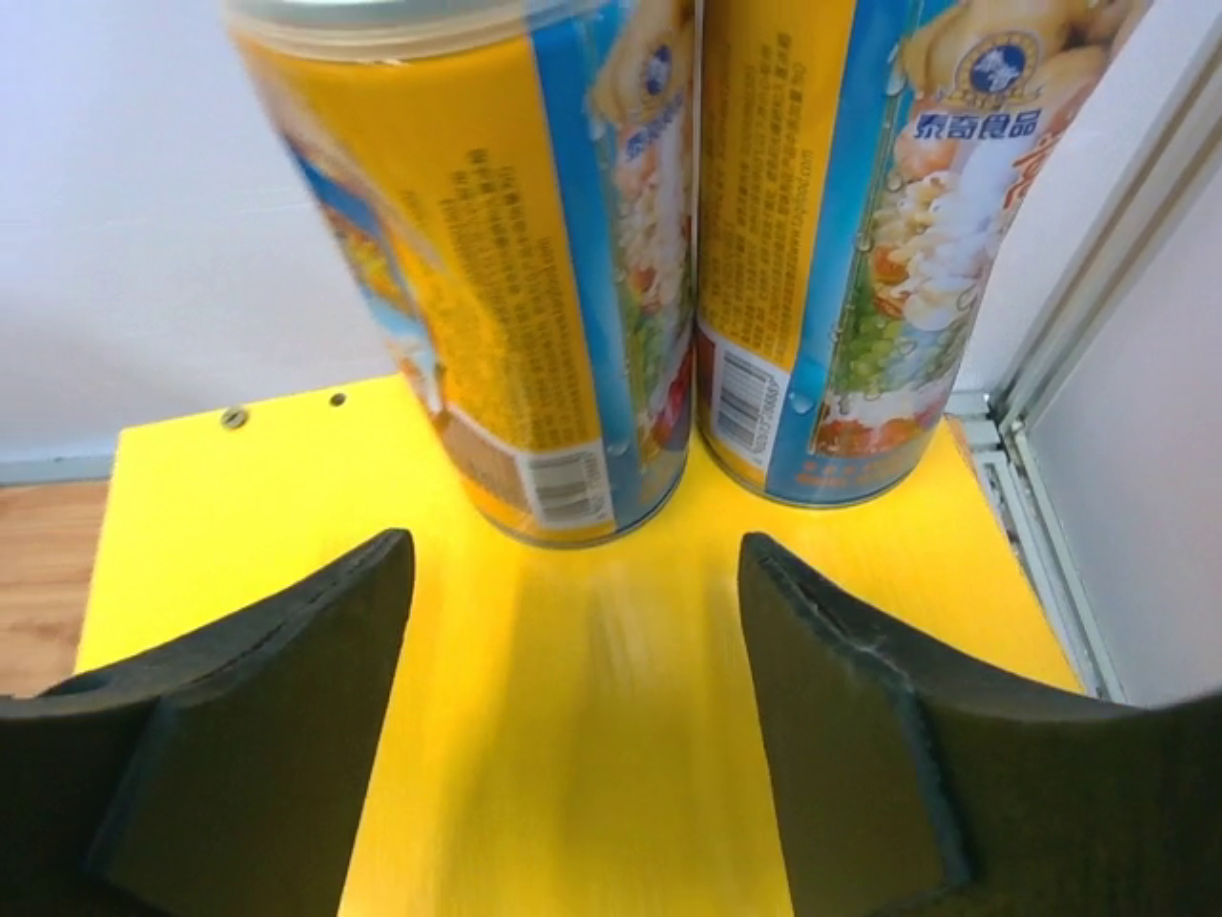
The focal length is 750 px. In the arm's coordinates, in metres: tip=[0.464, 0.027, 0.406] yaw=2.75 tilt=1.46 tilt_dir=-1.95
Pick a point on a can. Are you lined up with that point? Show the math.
Can: pixel (489, 151)
Where the gripper would land if lowered straight down: (594, 625)
Error right in the image ~ -0.001 m
Error up in the image ~ 0.015 m
Image right, in the arm's axes = (cos(yaw), sin(yaw)) = (cos(2.75), sin(2.75)) = (-0.924, 0.382)
Image up, in the arm's axes = (-sin(yaw), cos(yaw)) = (-0.382, -0.924)
Move = error right * image right + error up * image up = -0.001 * (-0.924, 0.382) + 0.015 * (-0.382, -0.924) = (-0.005, -0.014) m
New position = tip + move = (0.464, 0.027) + (-0.005, -0.014) = (0.459, 0.013) m
Distance to move = sqrt((-0.005)**2 + (-0.014)**2) = 0.015 m
Lined up (within 0.02 m)? 0.015 < 0.02, so yes
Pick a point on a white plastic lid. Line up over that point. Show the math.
White plastic lid: pixel (333, 29)
Where the gripper would land if lowered straight down: (594, 625)
Error right in the image ~ -0.015 m
Error up in the image ~ 0.018 m
Image right, in the arm's axes = (cos(yaw), sin(yaw)) = (cos(2.75), sin(2.75)) = (-0.924, 0.382)
Image up, in the arm's axes = (-sin(yaw), cos(yaw)) = (-0.382, -0.924)
Move = error right * image right + error up * image up = -0.015 * (-0.924, 0.382) + 0.018 * (-0.382, -0.924) = (0.007, -0.022) m
New position = tip + move = (0.464, 0.027) + (0.007, -0.022) = (0.471, 0.005) m
Distance to move = sqrt(0.007**2 + (-0.022)**2) = 0.023 m
Lined up before moving (within 0.02 m)? 0.023 >= 0.02, so no
